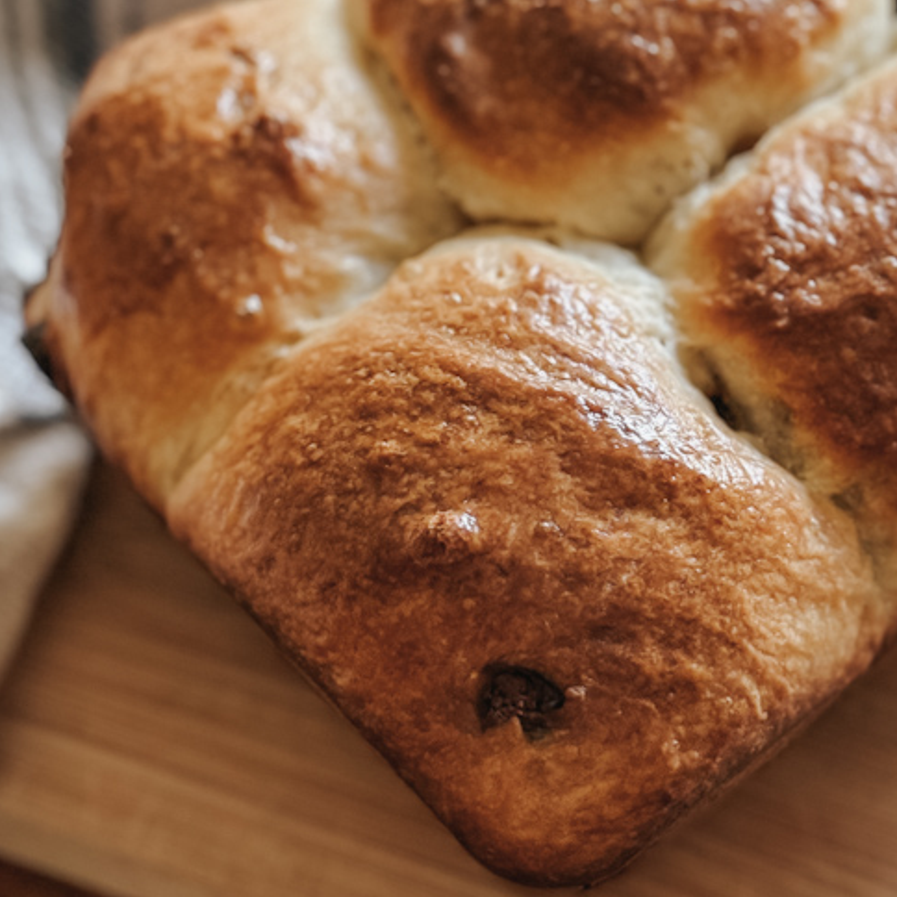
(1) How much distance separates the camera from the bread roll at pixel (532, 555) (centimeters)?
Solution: About 25.6 cm
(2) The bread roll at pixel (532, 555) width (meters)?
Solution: About 0.062 m
